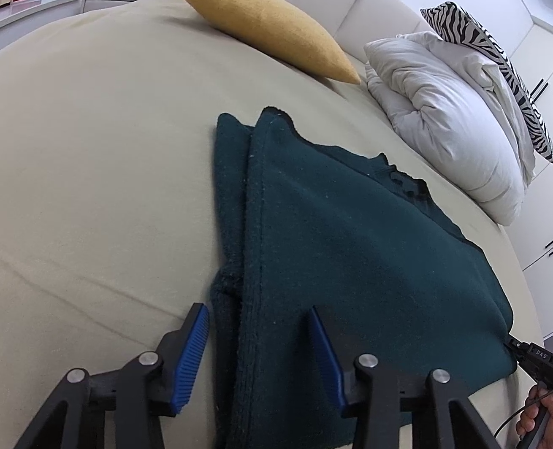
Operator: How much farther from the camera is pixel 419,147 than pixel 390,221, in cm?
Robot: Something like 30.4 cm.
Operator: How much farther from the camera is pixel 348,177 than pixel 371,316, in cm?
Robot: Something like 8.1 cm.
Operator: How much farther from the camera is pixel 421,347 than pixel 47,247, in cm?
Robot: Something like 7.1 cm.
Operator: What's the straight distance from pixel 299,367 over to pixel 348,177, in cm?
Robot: About 17.6 cm.
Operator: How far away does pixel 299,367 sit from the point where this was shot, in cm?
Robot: I'd estimate 11.0 cm.
